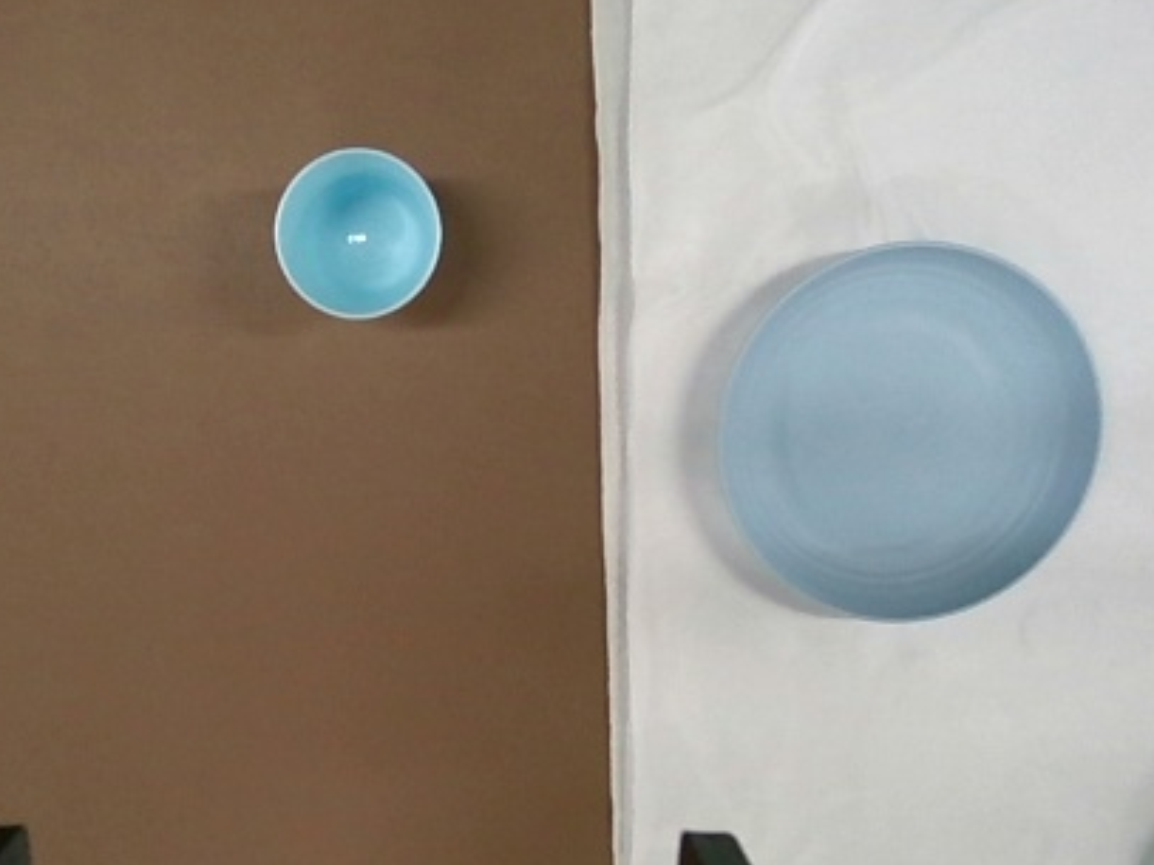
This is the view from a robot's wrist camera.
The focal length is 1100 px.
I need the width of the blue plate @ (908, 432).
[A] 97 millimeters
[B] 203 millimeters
[B]
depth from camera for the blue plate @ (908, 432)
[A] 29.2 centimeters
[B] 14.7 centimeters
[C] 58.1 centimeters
[C]
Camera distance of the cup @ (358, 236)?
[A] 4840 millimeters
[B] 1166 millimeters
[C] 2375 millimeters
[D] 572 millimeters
[D]
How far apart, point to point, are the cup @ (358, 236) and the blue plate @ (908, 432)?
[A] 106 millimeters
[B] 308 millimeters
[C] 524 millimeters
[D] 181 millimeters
[B]
